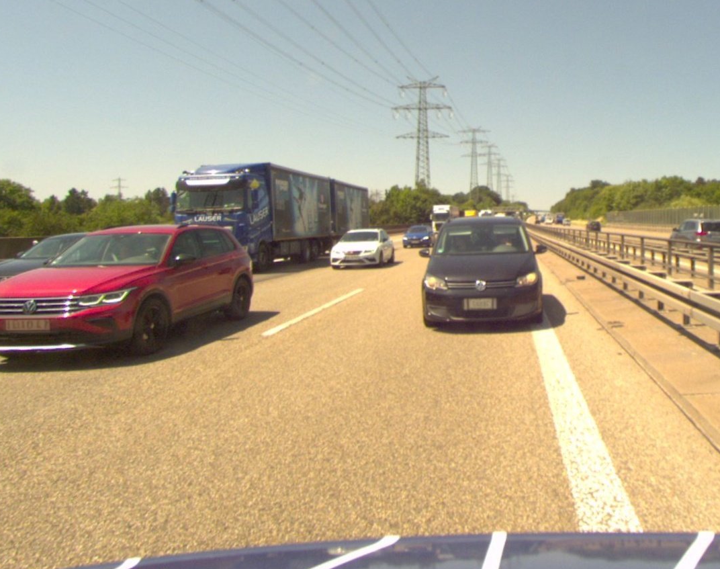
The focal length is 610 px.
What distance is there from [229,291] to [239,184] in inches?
454

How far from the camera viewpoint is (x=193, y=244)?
9916mm

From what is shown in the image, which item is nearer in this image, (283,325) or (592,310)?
(592,310)

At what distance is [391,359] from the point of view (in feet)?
25.5

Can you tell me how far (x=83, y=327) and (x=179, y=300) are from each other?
1.52 metres

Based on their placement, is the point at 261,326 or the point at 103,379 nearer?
the point at 103,379

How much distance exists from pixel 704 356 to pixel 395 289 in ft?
31.9

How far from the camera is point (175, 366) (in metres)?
8.39

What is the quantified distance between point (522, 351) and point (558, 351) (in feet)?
1.53

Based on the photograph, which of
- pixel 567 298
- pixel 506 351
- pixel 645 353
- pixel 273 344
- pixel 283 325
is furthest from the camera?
pixel 567 298

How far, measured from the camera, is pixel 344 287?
16.9 metres

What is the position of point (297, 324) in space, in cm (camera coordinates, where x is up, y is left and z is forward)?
(-65, 93, 1103)

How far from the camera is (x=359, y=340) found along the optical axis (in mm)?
9152

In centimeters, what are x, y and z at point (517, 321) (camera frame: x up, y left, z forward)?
(-51, -217, 813)

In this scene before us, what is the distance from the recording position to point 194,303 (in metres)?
9.43

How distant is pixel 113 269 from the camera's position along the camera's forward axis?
10.2 meters

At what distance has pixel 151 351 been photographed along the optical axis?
8.57 metres

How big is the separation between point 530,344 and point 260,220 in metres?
15.9

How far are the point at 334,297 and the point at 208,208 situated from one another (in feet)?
32.5

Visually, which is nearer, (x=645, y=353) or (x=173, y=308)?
(x=645, y=353)

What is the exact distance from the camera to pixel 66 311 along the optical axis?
778 centimetres

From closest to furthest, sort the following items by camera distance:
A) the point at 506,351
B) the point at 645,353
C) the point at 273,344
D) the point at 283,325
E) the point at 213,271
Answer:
the point at 645,353 < the point at 506,351 < the point at 273,344 < the point at 213,271 < the point at 283,325

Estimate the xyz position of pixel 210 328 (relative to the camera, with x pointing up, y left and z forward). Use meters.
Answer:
(-0.69, 2.33, 11.23)
